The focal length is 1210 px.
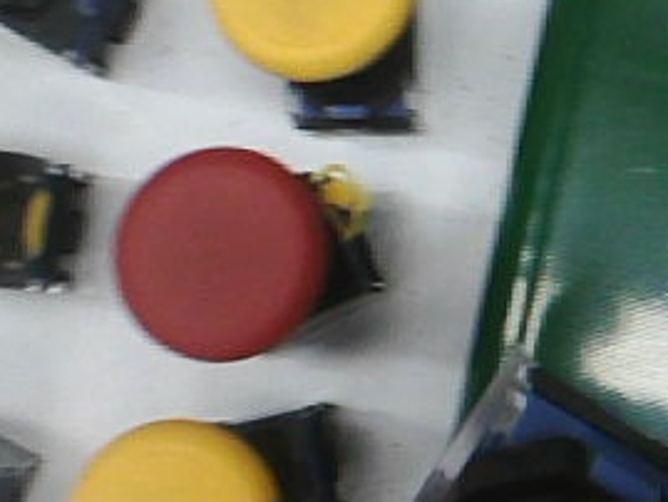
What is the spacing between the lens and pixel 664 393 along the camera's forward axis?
0.210 meters

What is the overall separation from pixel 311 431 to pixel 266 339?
0.052 m

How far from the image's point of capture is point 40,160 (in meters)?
0.269

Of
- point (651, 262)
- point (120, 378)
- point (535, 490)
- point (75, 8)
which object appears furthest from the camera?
point (120, 378)

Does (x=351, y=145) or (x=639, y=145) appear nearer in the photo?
(x=639, y=145)

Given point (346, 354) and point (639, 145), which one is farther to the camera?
point (346, 354)

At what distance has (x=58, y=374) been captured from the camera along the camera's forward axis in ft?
0.990

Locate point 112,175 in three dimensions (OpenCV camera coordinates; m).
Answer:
(-0.052, -0.018, 0.302)

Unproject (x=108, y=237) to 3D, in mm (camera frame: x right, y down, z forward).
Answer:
(-53, -3, 301)

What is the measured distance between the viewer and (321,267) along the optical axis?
221 mm

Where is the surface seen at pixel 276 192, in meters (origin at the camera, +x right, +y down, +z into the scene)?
(-0.010, -0.010, 0.220)

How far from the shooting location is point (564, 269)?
215 mm

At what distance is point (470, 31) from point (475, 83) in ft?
0.041

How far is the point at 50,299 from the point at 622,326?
149mm

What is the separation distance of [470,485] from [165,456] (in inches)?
3.83

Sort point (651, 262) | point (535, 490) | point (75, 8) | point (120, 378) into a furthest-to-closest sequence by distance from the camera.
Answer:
1. point (120, 378)
2. point (75, 8)
3. point (651, 262)
4. point (535, 490)

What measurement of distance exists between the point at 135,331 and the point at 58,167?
0.140 feet

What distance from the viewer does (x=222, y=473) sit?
21.8cm

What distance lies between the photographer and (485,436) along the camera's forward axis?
0.147 m

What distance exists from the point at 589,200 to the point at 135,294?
82 mm

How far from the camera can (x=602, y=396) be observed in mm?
212

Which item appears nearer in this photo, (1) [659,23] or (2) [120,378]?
(1) [659,23]

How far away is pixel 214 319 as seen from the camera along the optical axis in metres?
0.221
